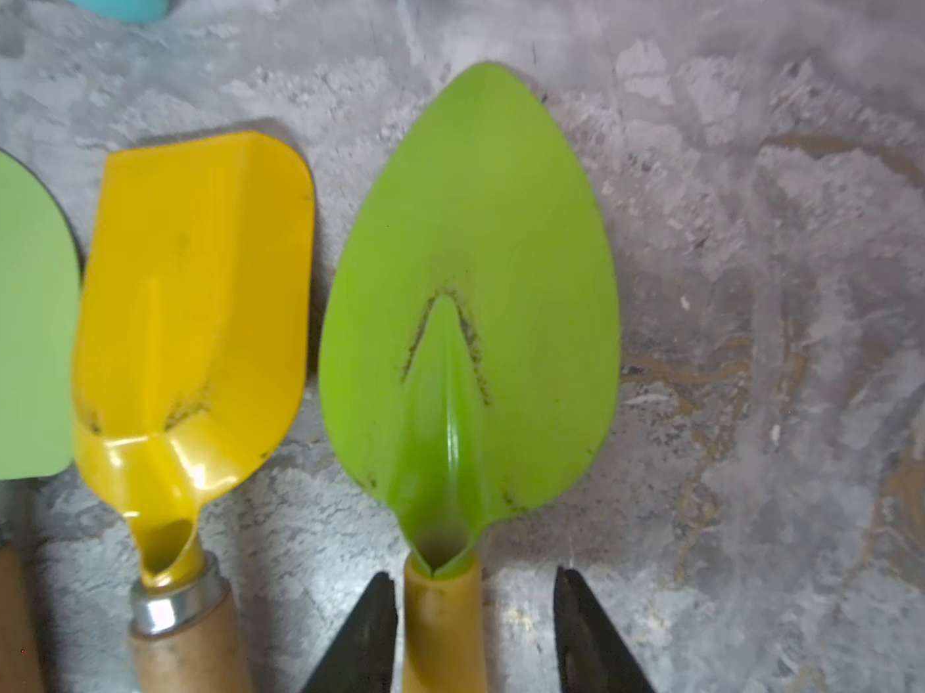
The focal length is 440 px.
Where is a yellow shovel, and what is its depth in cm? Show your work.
Location: (192, 336)
Edge pixels: (75, 427), (278, 444)
Apparent size = sqrt((278 - 75)^2 + (444 - 427)^2) = 204 px
Actual size: about 4.8 cm
Distance from the camera = focal length * actual size / apparent size = 440 * 4.8 / 204 = 10.4 cm
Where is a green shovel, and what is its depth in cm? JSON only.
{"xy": [473, 311], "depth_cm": 9.3}
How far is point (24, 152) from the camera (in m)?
0.133
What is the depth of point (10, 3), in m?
0.131
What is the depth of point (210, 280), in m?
0.108
